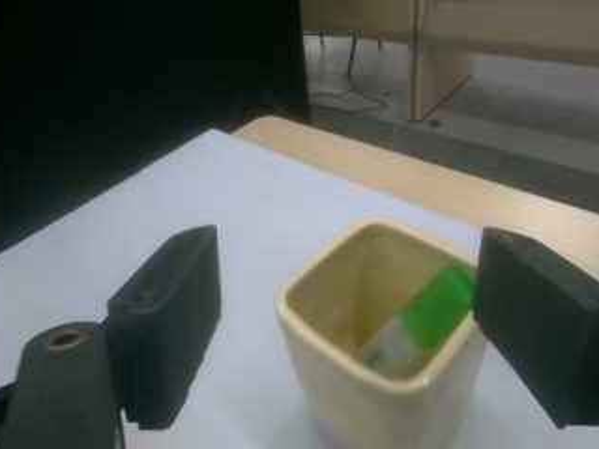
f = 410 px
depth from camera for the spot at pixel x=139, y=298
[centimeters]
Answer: The depth is 7 cm.
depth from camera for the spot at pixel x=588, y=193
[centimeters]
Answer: The depth is 132 cm.
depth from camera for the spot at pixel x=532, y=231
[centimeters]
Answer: The depth is 37 cm.
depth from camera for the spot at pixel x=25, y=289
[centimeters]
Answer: The depth is 38 cm.
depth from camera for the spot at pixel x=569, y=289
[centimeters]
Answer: The depth is 7 cm.
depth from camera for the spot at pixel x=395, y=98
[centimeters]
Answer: The depth is 198 cm.
